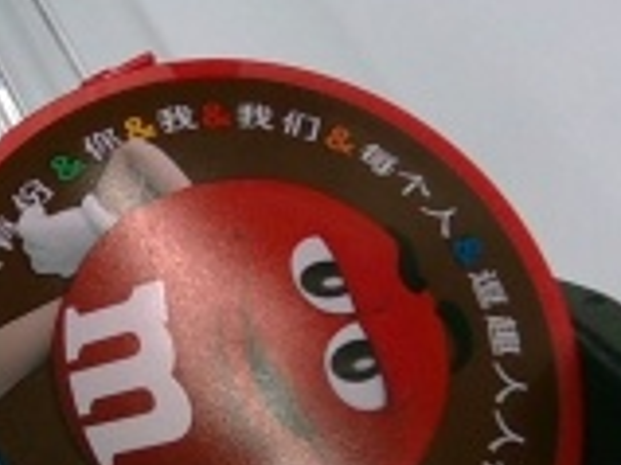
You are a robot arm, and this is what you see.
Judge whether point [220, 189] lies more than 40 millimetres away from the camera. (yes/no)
Yes.
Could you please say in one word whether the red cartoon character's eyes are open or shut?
Open
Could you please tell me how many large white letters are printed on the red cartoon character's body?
There is one large white letter, an "m".
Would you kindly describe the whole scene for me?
A round item with a red rim and a brown printed face fills most of the view, showing a red cartoon candy character with white gloves. Chinese characters and colourful ampersands curve around its edge. Behind it is a plain pale grey surface, with a dark object partly visible at the right.
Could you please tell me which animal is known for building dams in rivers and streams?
The beaver is known for building dams.
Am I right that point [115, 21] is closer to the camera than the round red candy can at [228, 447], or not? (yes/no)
No.
